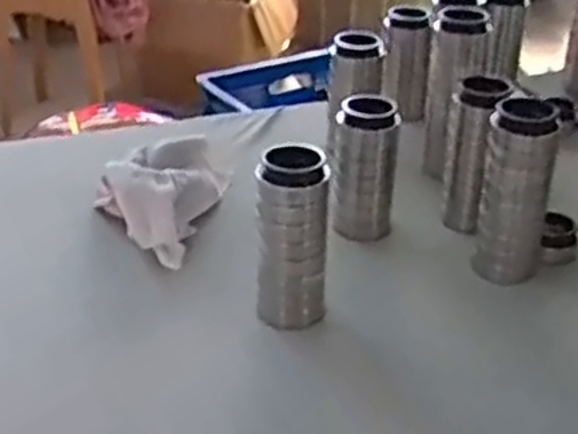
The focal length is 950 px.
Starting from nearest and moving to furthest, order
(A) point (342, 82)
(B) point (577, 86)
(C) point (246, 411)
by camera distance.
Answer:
(C) point (246, 411), (A) point (342, 82), (B) point (577, 86)

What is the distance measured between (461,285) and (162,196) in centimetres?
33.6

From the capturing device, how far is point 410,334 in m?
1.05

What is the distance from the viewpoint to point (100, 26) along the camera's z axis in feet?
8.67

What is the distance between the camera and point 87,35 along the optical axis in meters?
2.63

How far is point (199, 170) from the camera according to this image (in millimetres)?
1117

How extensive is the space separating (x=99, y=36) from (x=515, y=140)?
1.94 meters

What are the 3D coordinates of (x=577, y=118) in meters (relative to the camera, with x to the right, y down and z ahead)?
(0.407, -0.139, 1.346)

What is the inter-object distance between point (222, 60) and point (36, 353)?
2.18m

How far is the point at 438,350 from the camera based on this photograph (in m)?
1.04

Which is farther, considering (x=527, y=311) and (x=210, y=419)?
(x=527, y=311)

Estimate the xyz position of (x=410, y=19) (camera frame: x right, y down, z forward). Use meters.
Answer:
(0.167, -0.272, 1.316)

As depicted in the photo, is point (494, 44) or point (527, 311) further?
point (494, 44)

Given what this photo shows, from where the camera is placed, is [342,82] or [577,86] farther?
[577,86]

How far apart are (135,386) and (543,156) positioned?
0.45 meters

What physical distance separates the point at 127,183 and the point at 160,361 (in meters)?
0.27

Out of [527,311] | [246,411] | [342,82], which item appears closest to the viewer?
[246,411]

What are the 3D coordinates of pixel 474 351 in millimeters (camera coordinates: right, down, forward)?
(199, 145, 1013)

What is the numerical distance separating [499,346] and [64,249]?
1.510ft

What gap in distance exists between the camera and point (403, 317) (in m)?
1.06

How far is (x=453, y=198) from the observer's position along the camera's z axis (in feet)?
3.58

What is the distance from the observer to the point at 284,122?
1332 millimetres

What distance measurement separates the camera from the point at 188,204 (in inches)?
43.17
